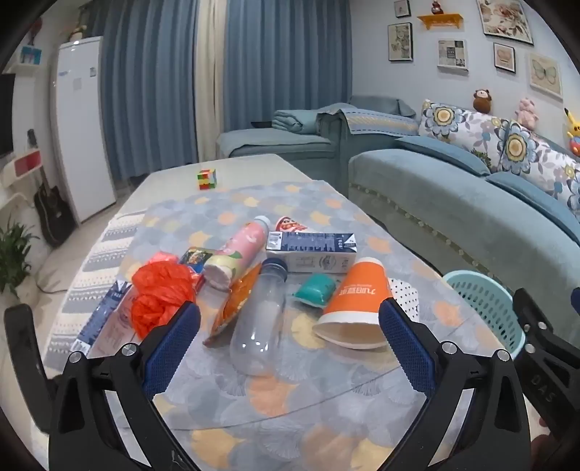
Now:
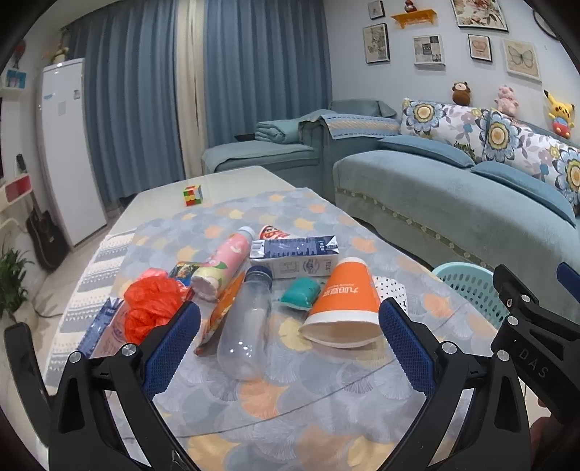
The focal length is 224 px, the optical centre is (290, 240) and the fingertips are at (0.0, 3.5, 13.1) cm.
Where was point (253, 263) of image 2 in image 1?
[269, 255]
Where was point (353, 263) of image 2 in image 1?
[371, 264]
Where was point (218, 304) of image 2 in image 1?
[232, 296]
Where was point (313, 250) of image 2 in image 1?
[331, 246]
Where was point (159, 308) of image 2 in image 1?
[169, 295]
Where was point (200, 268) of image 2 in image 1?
[213, 256]
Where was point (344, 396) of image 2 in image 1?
[353, 398]
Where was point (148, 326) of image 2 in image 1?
[157, 313]
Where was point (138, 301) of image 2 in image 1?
[147, 286]
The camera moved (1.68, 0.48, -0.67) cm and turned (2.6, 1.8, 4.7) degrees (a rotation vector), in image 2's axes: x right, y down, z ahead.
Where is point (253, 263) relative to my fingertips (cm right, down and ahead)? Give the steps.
In image 1: (269, 255)
Lens distortion: small
Without the rotation = (269, 255) rotated by (-2.6, -1.8, -4.7) degrees = (264, 267)
Parallax in x = 264 - 253 = 11 px
Pixels from centre = 264 - 290 = -26 px
Depth = (focal length * move right - pixels from centre * move ahead) / parallax = (224 * 1.68 - (-26) * (-0.67)) / 11 = (376.32 - 17.42) / 11 = 358.9 / 11 = 32.6 cm
Right of the camera: about -5.5 cm
Down from the camera: about 3.5 cm
From the fingertips = (right, down, depth) - fingertips = (-5.5, 3.5, 32.6) - (0.0, 3.5, 13.1) = (-5.5, 0.0, 19.5) cm
Would closing now pinch that exact spot? no
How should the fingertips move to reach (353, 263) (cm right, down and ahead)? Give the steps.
In image 1: (371, 264)
Lens distortion: too large to triangulate
Depth: about 29.2 cm
Right of the camera: about 8.5 cm
Down from the camera: about 3.1 cm
From the fingertips = (right, down, depth) - fingertips = (8.5, 3.1, 29.2) - (0.0, 3.5, 13.1) = (8.5, -0.4, 16.1) cm
Would closing now pinch that exact spot? no
